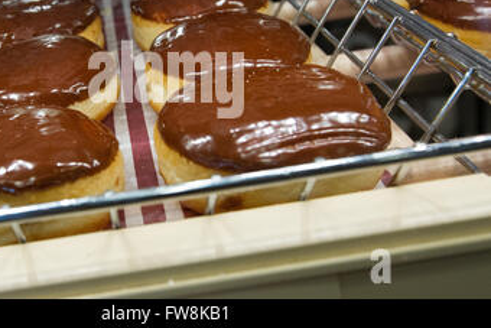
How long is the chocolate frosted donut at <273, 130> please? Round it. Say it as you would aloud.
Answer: nine centimetres
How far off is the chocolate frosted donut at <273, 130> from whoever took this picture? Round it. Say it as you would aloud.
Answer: thirty-three centimetres
